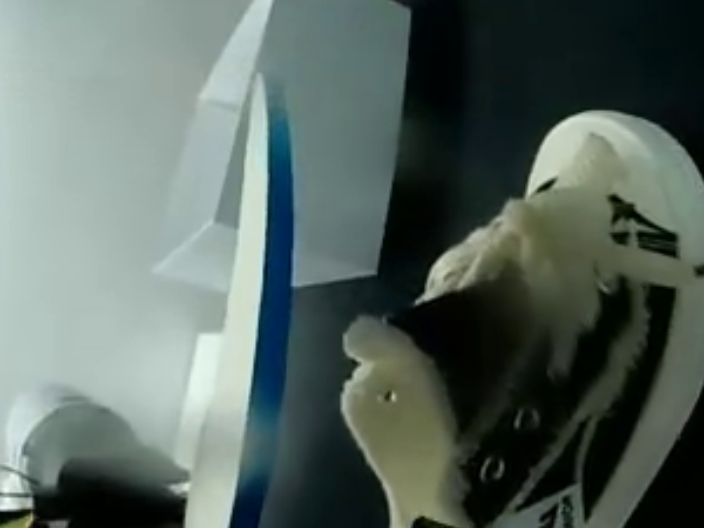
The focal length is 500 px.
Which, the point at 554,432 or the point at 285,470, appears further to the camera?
the point at 285,470

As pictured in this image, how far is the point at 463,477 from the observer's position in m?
0.136

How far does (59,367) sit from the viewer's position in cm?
129.7

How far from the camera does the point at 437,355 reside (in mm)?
141

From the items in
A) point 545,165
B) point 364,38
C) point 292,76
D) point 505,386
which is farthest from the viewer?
point 364,38

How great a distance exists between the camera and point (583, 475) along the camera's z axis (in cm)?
15.1

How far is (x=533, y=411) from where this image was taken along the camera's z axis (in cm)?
14.5

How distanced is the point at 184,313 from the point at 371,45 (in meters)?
1.239

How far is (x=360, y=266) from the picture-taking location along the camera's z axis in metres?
0.407

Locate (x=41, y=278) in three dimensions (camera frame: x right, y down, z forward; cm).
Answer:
(-93.2, 1.3, 129.7)

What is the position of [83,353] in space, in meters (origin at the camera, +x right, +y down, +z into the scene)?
(-0.813, 0.256, 1.335)

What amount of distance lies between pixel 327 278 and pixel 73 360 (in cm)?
121.0

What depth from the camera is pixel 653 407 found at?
151mm

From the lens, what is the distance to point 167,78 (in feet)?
5.069

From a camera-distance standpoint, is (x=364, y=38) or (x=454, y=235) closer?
(x=454, y=235)

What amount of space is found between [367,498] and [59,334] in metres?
1.331

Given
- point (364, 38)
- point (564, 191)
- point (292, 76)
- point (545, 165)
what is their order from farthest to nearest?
point (364, 38) → point (292, 76) → point (545, 165) → point (564, 191)

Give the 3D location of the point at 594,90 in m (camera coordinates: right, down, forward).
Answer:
(0.144, -0.104, 0.251)

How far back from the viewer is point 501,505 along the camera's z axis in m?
0.143

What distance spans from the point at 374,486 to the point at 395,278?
157 millimetres

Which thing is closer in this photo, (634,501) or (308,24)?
(634,501)

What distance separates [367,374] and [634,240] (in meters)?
0.116

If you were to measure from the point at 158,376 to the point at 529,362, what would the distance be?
1478 millimetres
